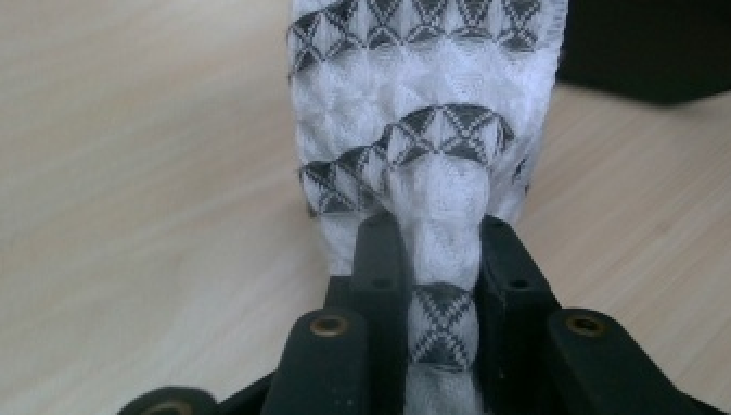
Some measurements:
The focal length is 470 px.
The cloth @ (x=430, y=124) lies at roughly 9.0 cm from the camera.
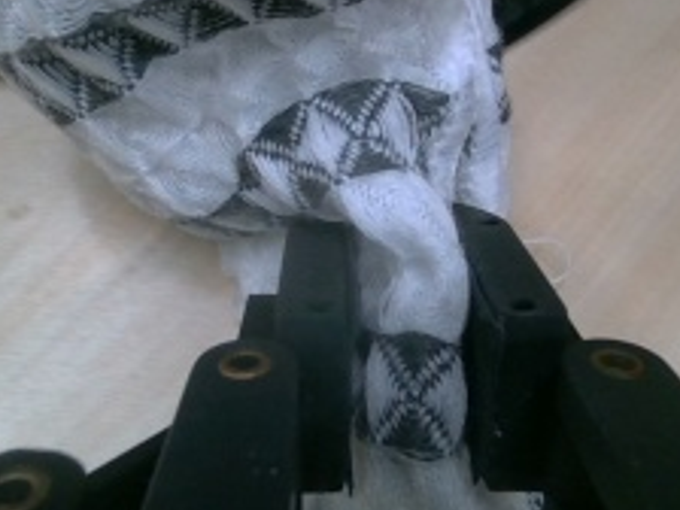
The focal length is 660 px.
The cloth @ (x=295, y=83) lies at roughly 8.0 cm from the camera.
